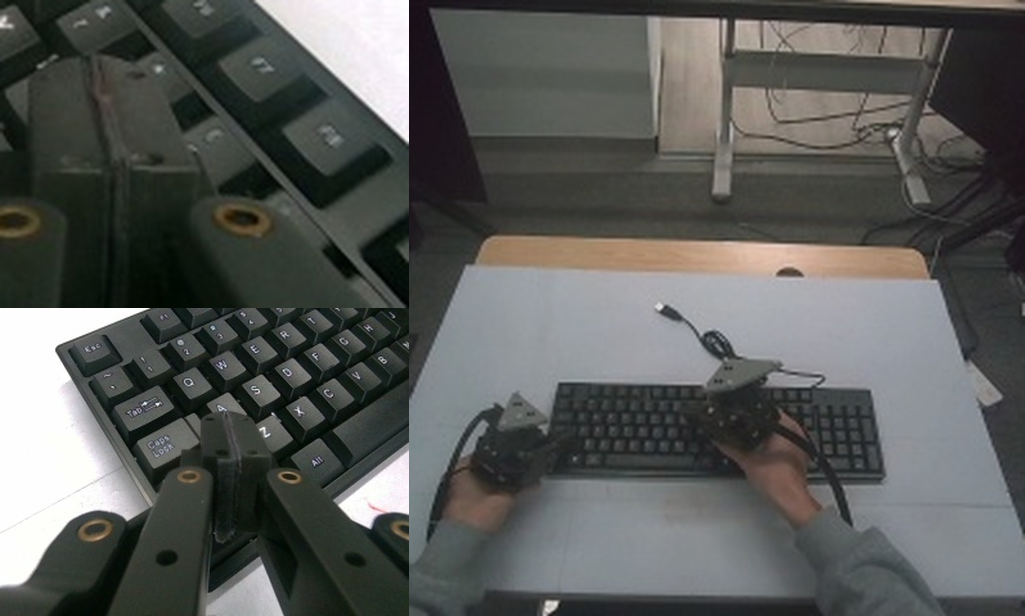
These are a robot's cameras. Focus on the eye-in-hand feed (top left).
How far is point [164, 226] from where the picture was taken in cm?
8.3
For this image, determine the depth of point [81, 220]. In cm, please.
8.0
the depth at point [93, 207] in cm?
8.0
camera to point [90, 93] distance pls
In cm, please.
9.6
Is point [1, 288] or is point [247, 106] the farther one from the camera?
point [247, 106]
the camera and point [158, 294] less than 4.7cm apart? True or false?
False.
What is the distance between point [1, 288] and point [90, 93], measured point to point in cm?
4.1
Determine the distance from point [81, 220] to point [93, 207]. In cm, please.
0.2
